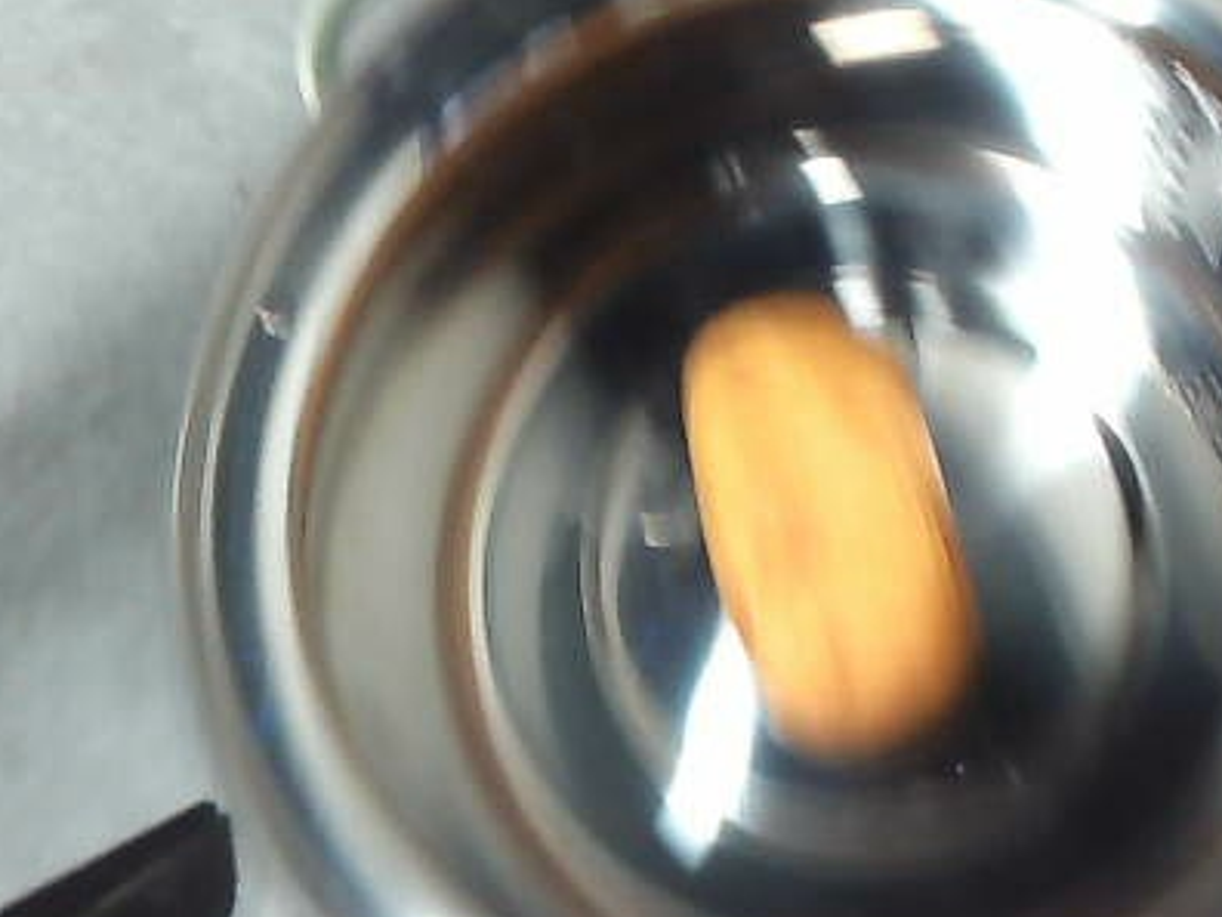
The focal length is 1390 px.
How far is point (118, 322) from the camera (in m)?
0.436
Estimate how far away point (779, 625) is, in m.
0.273
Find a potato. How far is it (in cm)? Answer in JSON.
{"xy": [831, 541], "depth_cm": 27.1}
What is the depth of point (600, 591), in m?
0.342
